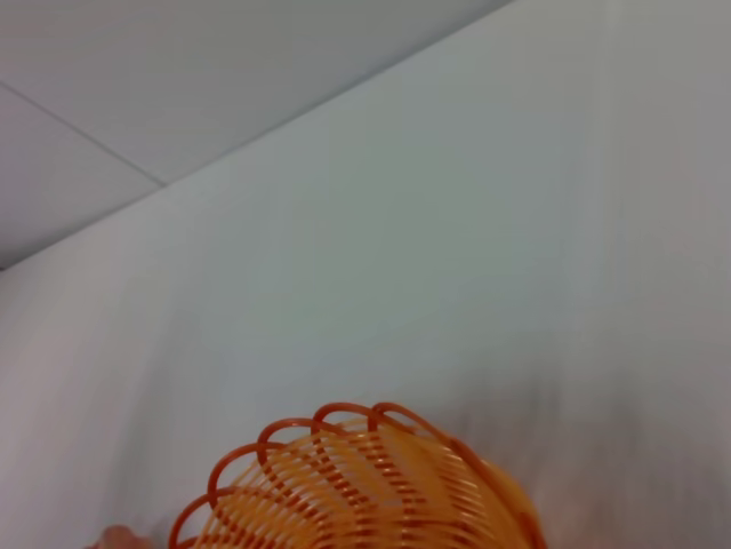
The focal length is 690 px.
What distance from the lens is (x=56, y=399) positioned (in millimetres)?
566

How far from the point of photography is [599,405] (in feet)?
0.793

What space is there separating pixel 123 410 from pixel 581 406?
1.124 ft

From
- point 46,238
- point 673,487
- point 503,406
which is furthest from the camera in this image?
point 46,238

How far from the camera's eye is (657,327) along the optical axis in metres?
0.241

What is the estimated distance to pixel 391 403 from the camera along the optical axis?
30.7cm

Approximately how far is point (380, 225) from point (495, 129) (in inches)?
3.07

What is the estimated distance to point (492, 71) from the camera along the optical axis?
1.202 ft

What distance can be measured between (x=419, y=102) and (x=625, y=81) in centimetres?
12.9

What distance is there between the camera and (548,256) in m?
0.286

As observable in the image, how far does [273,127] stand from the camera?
512 millimetres

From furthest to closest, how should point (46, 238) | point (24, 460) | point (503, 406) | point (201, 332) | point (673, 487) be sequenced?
1. point (46, 238)
2. point (24, 460)
3. point (201, 332)
4. point (503, 406)
5. point (673, 487)

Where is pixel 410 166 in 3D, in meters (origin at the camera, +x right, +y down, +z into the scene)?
(0.020, -0.060, 0.378)

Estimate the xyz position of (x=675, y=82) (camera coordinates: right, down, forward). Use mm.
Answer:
(122, -78, 282)

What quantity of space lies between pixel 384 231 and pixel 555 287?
117 millimetres

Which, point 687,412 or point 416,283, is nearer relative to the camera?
point 687,412

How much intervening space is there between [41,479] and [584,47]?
474mm

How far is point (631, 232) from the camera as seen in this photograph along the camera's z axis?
0.265 m

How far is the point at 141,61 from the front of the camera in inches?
18.66

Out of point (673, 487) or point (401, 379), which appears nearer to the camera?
point (673, 487)

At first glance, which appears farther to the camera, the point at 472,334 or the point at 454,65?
the point at 454,65

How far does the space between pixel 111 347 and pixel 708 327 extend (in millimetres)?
443

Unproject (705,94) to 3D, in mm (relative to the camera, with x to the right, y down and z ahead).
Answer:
(128, -70, 270)
